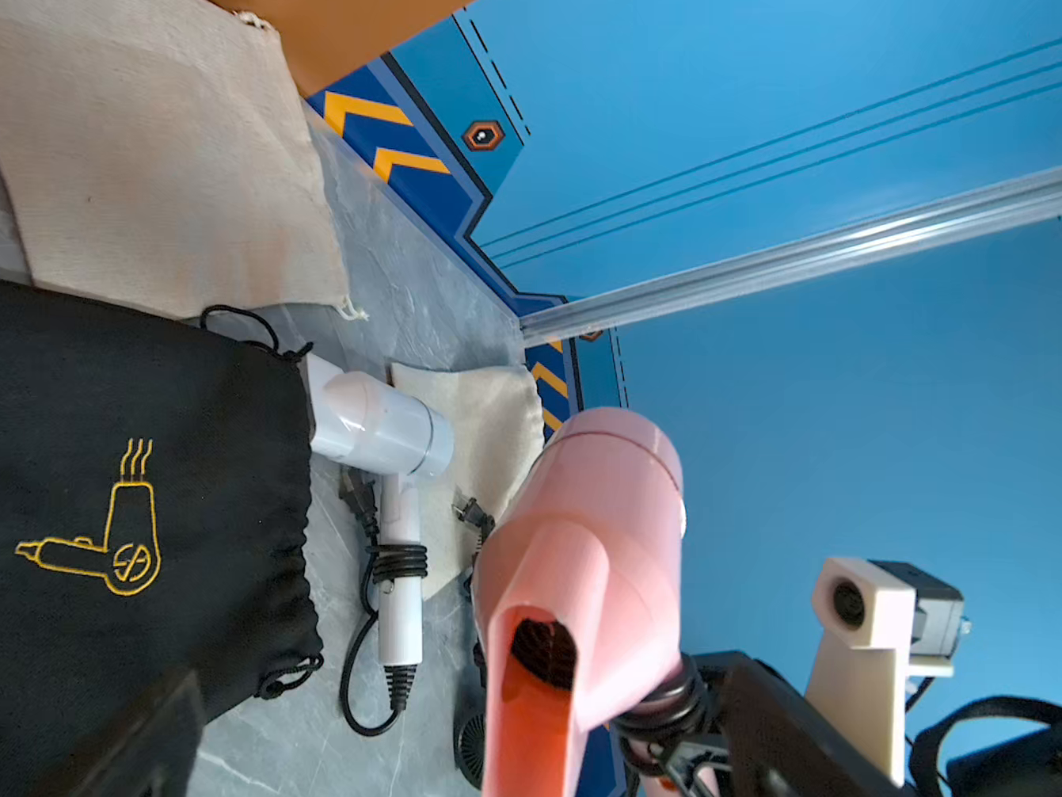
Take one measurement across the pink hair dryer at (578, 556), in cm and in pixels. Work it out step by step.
Physical span ≈ 12.3 cm
Edges: (575, 788), (581, 413)
Apparent span = √((581 − 575)² + (788 − 413)²) = 375 px
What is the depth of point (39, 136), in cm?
26.4
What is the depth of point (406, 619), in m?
0.397
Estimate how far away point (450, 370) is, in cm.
64.5
